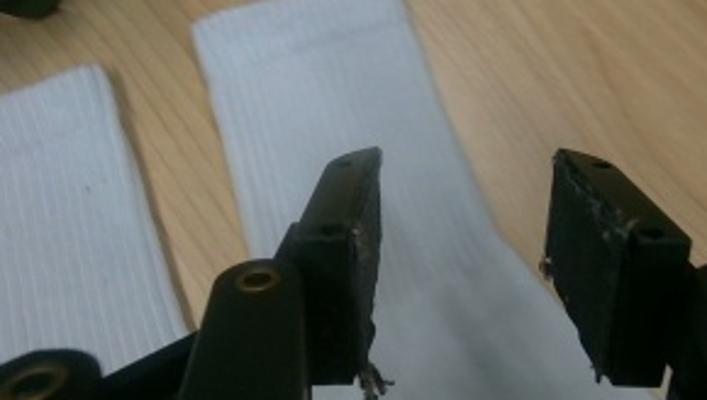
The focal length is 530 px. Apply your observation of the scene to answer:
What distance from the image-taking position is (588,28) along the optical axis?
17.8 centimetres

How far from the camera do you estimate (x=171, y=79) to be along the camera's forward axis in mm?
181

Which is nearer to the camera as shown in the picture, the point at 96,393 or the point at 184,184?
the point at 96,393

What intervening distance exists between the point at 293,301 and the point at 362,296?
0.015 metres

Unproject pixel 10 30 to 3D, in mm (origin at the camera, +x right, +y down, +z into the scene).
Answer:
(-115, -57, 189)

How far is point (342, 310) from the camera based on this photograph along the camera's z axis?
0.077 m

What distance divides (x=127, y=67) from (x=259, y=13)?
4.7 centimetres

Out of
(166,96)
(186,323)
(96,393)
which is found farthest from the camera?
(166,96)

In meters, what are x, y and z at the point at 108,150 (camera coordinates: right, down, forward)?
(-0.074, -0.015, 0.169)

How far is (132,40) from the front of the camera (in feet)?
0.609

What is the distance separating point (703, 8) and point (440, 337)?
0.154 meters

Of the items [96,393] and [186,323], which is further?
[186,323]

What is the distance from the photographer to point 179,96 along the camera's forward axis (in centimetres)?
17.9

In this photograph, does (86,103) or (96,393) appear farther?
(86,103)

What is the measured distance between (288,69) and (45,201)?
83 millimetres

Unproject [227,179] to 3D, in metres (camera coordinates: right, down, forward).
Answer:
(-0.038, -0.007, 0.170)

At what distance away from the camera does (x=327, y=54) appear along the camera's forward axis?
0.180m

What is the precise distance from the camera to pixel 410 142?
0.170 metres

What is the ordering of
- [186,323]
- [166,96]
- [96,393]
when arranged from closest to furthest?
[96,393] → [186,323] → [166,96]

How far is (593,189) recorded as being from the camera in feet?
0.266

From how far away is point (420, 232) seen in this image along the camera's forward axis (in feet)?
0.531

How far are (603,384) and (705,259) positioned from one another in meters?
0.052

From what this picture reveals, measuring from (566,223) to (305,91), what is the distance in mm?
109
